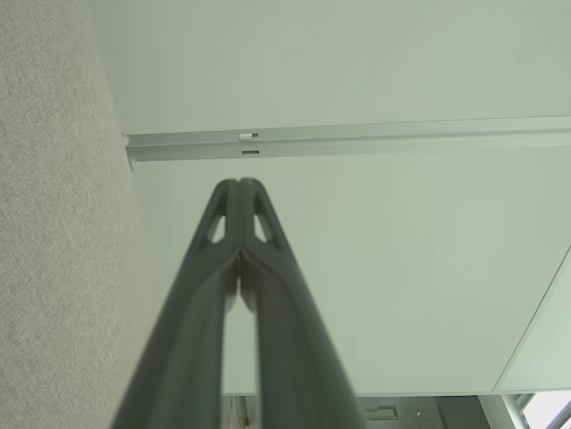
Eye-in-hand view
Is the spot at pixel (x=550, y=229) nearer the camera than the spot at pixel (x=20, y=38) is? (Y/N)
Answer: N.
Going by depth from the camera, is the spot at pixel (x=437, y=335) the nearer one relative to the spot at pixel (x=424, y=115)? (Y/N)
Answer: N.
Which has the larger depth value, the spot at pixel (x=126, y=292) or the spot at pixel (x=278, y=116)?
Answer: The spot at pixel (x=278, y=116).
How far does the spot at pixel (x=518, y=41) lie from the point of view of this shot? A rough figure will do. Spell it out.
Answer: Twenty-three inches.
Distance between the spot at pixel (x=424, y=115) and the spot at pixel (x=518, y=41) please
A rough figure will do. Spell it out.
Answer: Six inches.
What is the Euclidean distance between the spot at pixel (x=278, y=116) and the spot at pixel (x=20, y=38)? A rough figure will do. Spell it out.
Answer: Nineteen inches.
